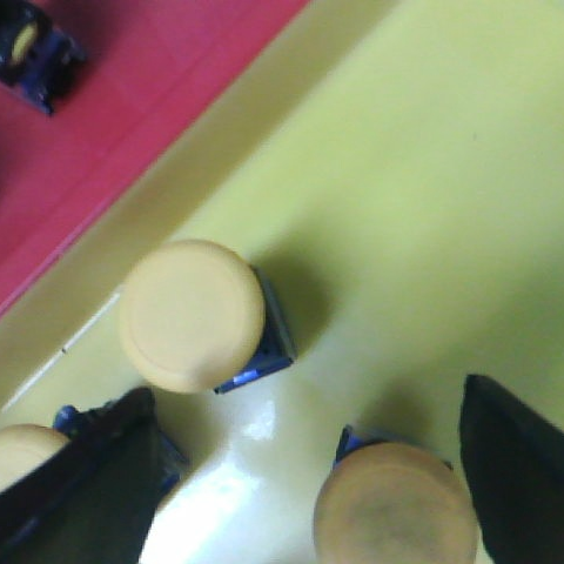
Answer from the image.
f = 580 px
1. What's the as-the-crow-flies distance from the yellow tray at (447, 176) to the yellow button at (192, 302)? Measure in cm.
11.8
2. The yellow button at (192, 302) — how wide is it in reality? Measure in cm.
3.7
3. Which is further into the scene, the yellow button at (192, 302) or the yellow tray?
yellow tray
